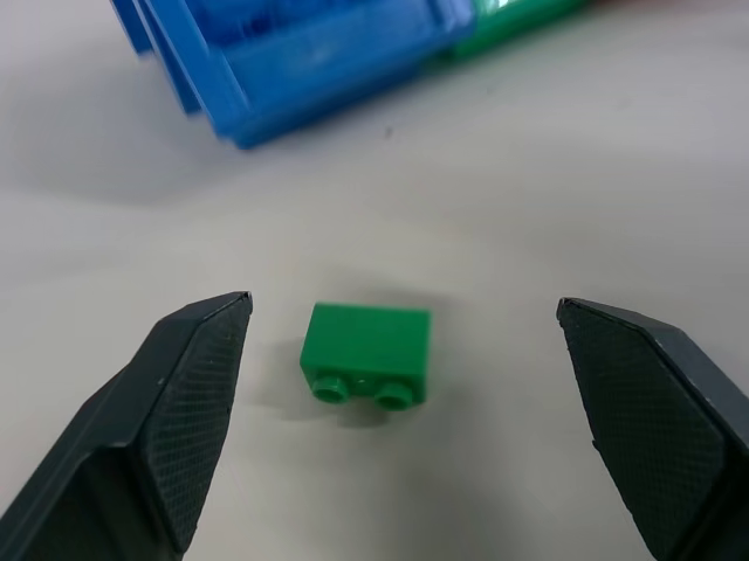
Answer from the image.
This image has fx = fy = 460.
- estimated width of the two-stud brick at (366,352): 3 centimeters.
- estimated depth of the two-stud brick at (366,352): 11 centimeters.
